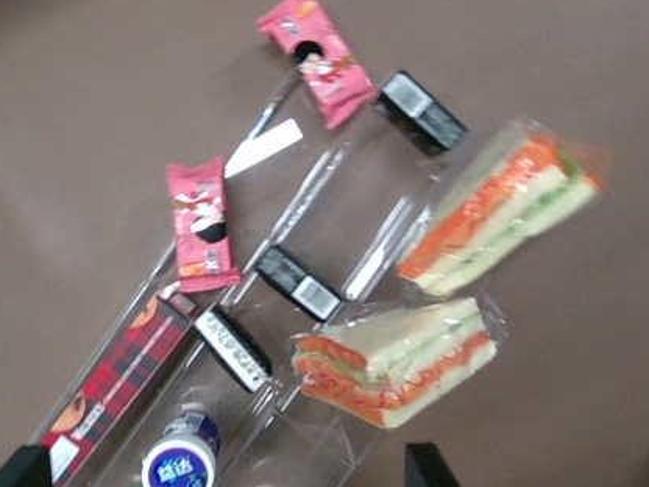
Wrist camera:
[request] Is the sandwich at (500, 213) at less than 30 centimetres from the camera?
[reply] No.
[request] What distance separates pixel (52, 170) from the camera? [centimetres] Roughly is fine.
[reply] Around 60 centimetres.
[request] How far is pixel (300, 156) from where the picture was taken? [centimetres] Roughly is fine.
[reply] Around 62 centimetres.
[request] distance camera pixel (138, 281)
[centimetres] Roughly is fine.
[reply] Around 61 centimetres.
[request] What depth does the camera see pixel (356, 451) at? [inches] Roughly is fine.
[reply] Around 24 inches.
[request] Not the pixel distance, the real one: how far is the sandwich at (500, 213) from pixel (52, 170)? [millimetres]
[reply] Around 448 millimetres.
